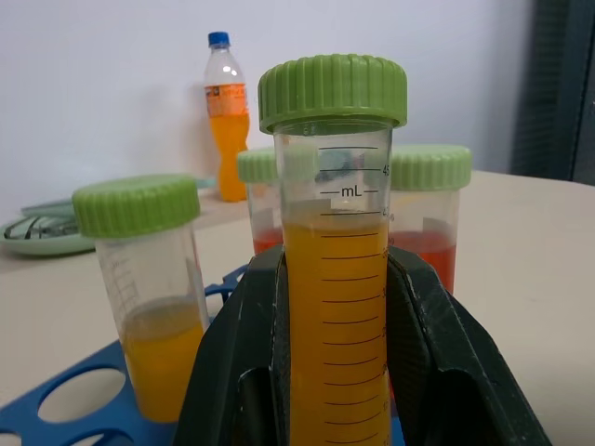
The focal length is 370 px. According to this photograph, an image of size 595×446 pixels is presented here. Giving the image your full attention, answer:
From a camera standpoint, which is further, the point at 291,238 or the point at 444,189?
the point at 444,189

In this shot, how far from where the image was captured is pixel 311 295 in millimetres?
83

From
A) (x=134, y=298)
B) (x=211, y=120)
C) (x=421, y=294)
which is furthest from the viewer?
(x=211, y=120)

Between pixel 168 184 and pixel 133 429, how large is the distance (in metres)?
0.086

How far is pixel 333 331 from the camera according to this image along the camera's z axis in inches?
3.26

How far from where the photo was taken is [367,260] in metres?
0.080

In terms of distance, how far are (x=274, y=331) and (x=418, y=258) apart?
0.124 feet

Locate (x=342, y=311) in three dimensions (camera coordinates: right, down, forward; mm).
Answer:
(9, 19, 82)

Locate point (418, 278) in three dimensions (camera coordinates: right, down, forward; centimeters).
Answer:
(2.4, 1.1, 7.5)

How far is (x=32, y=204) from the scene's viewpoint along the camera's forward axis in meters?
0.550

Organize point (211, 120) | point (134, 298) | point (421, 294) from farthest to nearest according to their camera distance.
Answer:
point (211, 120) → point (134, 298) → point (421, 294)

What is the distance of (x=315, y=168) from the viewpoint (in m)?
0.080

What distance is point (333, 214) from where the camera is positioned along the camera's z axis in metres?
0.079

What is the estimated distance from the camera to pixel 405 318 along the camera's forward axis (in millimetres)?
71

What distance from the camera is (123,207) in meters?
0.111

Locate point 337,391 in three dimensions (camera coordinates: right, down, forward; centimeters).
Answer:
(0.9, 3.9, 8.6)

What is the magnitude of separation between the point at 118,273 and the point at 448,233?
12.1cm

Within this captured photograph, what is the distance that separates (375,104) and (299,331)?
0.053 meters

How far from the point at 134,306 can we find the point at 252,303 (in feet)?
0.235

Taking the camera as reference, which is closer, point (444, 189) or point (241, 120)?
point (444, 189)

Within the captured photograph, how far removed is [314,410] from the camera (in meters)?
0.089

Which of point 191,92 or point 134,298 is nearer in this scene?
point 134,298
